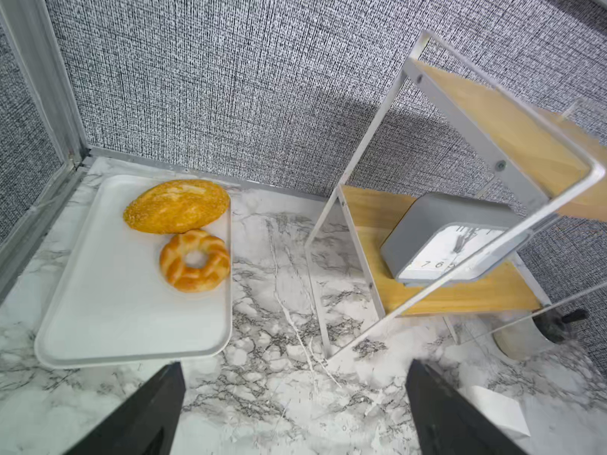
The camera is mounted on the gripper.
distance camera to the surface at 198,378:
31.3 centimetres
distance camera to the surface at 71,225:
36.5 centimetres
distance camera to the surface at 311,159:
58.2 centimetres
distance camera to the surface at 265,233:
48.8 centimetres
